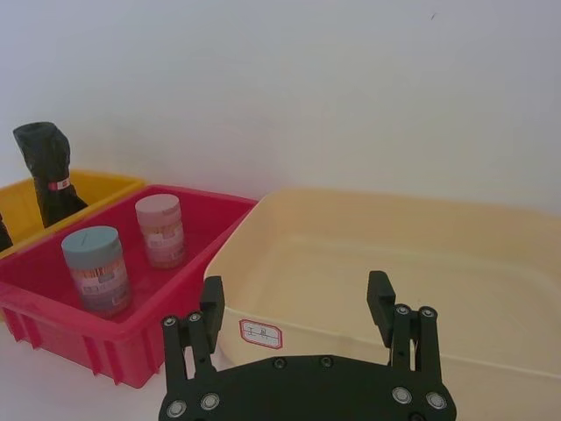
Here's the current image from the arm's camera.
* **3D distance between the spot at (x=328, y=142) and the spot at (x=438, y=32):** 0.161 m
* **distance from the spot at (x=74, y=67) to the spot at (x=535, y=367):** 0.649 m
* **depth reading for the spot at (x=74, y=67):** 0.492 m
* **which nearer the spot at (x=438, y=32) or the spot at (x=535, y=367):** the spot at (x=535, y=367)
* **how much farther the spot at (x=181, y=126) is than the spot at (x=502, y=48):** 0.161 m
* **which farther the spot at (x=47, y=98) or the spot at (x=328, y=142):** the spot at (x=47, y=98)
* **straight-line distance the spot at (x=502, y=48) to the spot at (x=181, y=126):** 0.388 m
